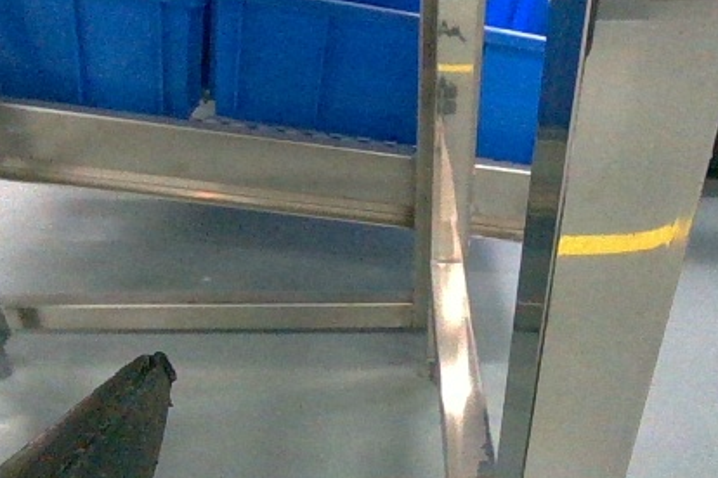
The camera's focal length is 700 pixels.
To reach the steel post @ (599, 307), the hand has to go right.
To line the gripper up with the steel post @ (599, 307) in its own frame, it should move 5.6 cm to the right and 5.8 cm down.
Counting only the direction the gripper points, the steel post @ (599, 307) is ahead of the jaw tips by 9.2 cm.
